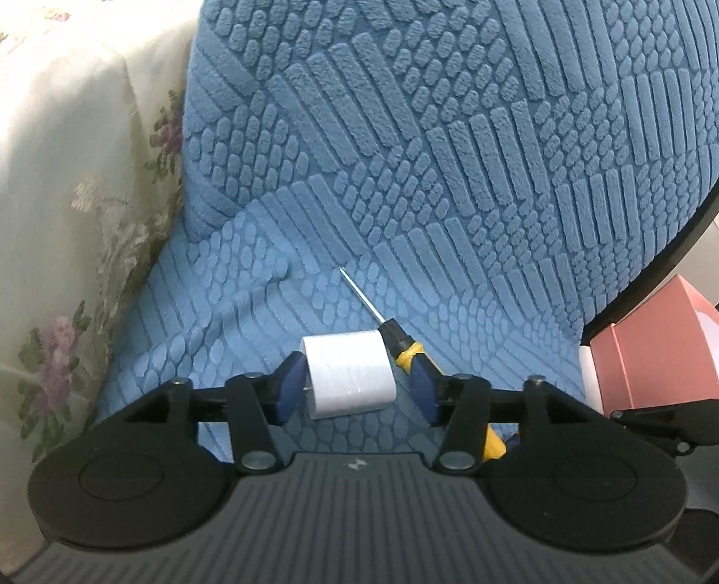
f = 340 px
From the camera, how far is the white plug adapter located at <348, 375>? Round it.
14 centimeters
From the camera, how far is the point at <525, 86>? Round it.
14 centimeters
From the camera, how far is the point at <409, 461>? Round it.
6 centimeters
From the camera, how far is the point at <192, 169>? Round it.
18 centimeters
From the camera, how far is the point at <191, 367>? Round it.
17 centimeters
